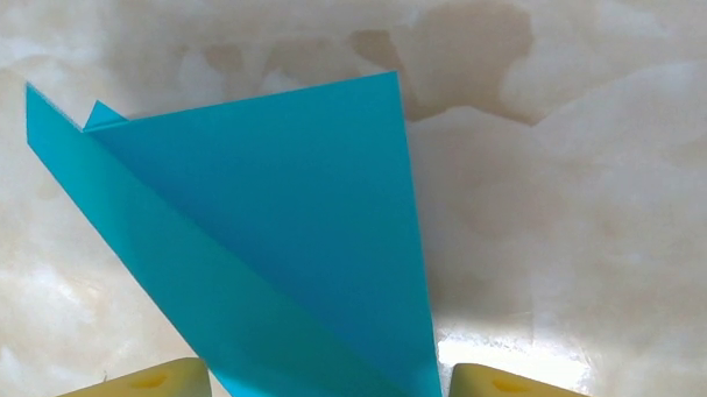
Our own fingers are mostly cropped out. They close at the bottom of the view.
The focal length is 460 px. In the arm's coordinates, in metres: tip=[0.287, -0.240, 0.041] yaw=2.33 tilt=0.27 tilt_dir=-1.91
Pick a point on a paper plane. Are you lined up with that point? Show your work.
Paper plane: pixel (288, 235)
Where the gripper would land: (330, 383)
Error right in the picture ≈ -0.011 m
Error up in the picture ≈ 0.028 m
Picture right, in the arm's axes = (cos(yaw), sin(yaw)) = (cos(2.33), sin(2.33)) = (-0.688, 0.725)
Picture up, in the arm's axes = (-sin(yaw), cos(yaw)) = (-0.725, -0.688)
Move = error right × picture right + error up × picture up = -0.011 × (-0.688, 0.725) + 0.028 × (-0.725, -0.688) = (-0.013, -0.027) m
Target = tip + move = (0.287, -0.240) + (-0.013, -0.027) = (0.274, -0.267) m
Distance to move = √((-0.013)² + (-0.027)²) = 0.030 m
Lined up (within 0.02 m)? 0.030 ≥ 0.02, so no
